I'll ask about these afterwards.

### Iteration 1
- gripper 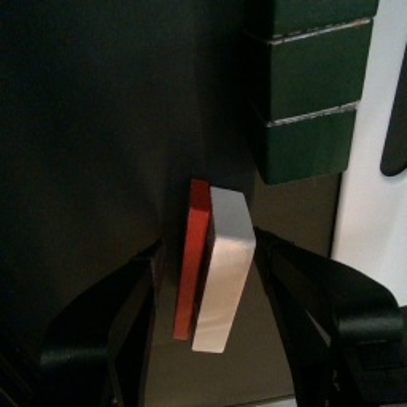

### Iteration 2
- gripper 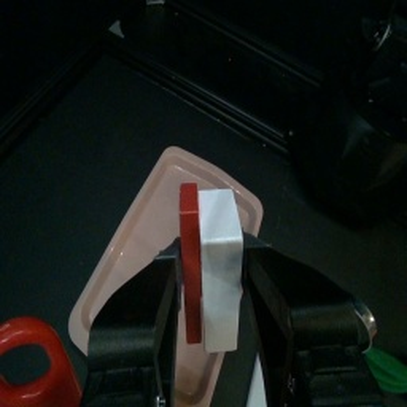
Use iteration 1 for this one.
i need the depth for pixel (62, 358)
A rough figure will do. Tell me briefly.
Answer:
The picture puts pixel (62, 358) at a depth of 7 centimeters.
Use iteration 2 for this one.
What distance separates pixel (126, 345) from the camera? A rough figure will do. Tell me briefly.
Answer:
The camera is separated from pixel (126, 345) by 7 centimeters.
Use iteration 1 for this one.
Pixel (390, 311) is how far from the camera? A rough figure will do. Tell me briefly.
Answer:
The depth of pixel (390, 311) is 7 centimeters.
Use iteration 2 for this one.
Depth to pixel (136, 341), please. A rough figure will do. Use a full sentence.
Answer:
From where the picture was taken, pixel (136, 341) is about 7 centimeters away.
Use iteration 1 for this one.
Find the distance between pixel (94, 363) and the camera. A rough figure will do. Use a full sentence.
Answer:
Seen from the camera, pixel (94, 363) lies at a depth of 7 centimeters.
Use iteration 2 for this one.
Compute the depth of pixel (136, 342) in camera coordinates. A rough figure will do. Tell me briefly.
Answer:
By my estimate, pixel (136, 342) is 7 centimeters from the camera.
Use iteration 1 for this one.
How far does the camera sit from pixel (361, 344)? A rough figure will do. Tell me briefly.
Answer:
Looking through the camera, pixel (361, 344) is about 7 centimeters away.
